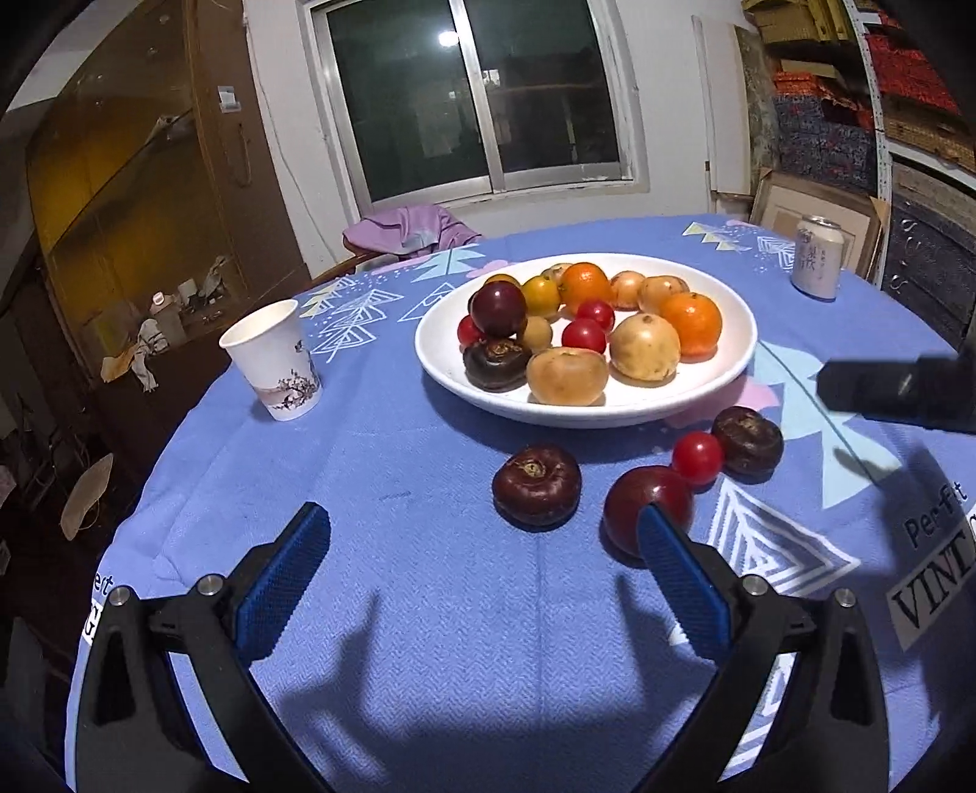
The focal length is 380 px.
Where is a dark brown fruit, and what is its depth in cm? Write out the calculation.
Pixel: (537, 485)
Edges: (491, 486), (581, 486)
Size in the image = 581 - 491 = 90 px
True size: about 4.1 cm
Distance = focal length * true size / size in the image = 380 * 4.1 / 90 = 17.3 cm
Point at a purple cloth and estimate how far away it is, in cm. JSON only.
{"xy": [408, 229], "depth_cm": 102.5}
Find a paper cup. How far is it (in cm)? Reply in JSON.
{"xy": [266, 345], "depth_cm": 24.1}
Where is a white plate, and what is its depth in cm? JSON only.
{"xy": [432, 340], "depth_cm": 28.3}
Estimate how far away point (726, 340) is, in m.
0.23
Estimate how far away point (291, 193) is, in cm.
113.2
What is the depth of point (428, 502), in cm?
19.2
